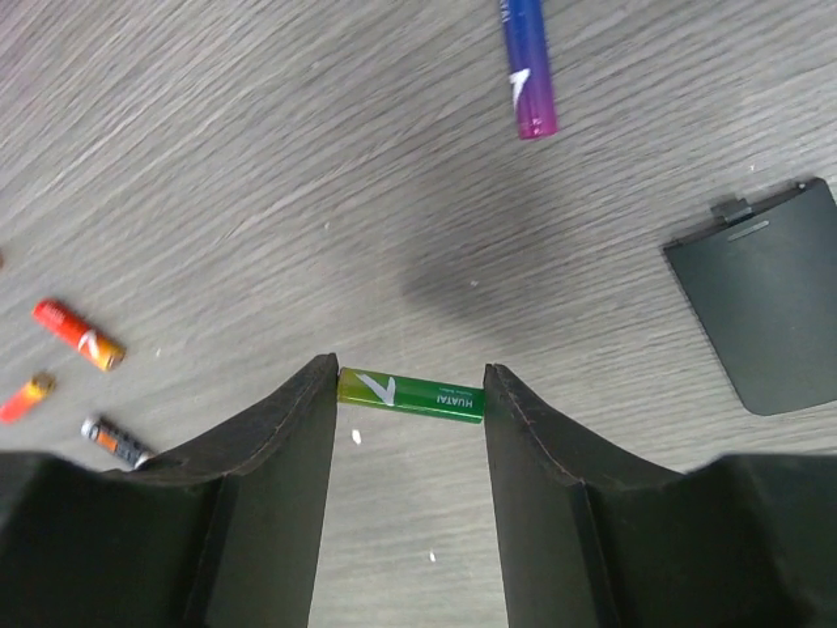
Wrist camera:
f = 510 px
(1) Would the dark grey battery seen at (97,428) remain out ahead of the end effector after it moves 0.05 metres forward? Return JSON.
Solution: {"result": false}
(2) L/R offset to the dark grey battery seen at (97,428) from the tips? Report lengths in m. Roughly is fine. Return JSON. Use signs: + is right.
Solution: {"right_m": -0.15}
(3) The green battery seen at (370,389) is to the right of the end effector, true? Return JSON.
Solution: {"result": false}
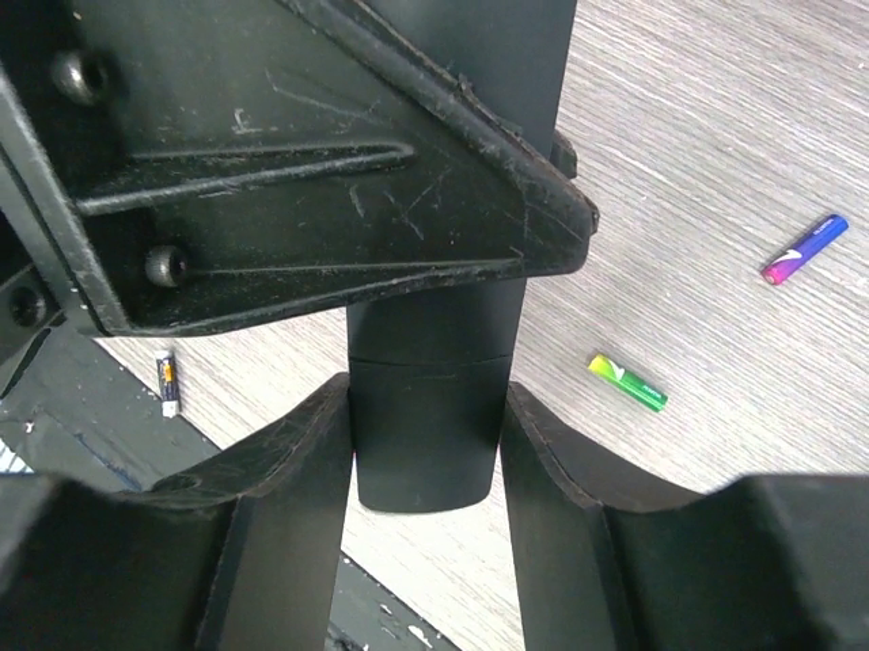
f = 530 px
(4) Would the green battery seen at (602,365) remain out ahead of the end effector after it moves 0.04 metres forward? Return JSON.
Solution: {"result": true}
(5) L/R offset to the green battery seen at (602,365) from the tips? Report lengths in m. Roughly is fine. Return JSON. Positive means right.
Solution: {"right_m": 0.09}
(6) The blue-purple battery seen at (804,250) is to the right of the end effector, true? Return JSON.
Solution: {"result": true}
